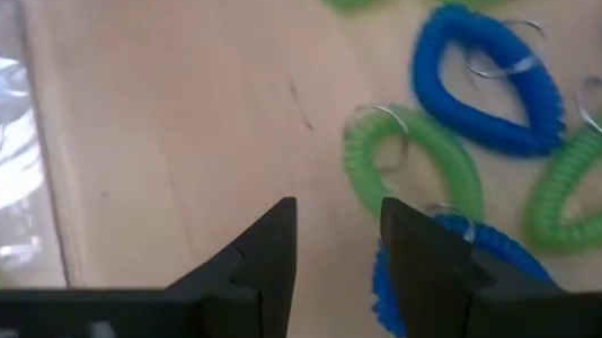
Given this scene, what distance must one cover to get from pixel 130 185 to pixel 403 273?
0.434 feet

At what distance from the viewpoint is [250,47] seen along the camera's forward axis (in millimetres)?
158

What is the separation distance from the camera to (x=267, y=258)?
6.8 cm

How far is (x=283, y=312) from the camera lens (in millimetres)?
80

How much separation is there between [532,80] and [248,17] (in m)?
0.115

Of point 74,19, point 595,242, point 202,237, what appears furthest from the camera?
point 74,19

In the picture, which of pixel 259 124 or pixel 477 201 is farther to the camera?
pixel 259 124

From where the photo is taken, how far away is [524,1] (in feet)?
0.418

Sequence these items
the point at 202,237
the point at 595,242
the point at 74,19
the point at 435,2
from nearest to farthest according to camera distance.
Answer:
the point at 595,242 < the point at 435,2 < the point at 202,237 < the point at 74,19

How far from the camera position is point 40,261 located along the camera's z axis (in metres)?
0.181

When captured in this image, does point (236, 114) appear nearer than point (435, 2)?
No

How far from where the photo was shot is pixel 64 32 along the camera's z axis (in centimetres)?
19.3

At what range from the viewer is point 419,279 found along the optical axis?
0.082m

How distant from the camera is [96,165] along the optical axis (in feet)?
0.581

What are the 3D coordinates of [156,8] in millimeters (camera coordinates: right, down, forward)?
(-71, -79, 177)

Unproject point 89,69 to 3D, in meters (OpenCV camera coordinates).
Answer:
(-0.108, -0.051, 0.185)

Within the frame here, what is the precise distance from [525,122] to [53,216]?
0.212m

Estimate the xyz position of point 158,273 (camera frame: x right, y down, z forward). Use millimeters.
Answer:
(-62, 45, 161)

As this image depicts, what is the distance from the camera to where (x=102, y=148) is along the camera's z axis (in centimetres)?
17.7

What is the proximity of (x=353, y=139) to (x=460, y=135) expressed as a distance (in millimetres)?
38

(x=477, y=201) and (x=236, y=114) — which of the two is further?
(x=236, y=114)

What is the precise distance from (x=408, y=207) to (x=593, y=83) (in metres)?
0.082
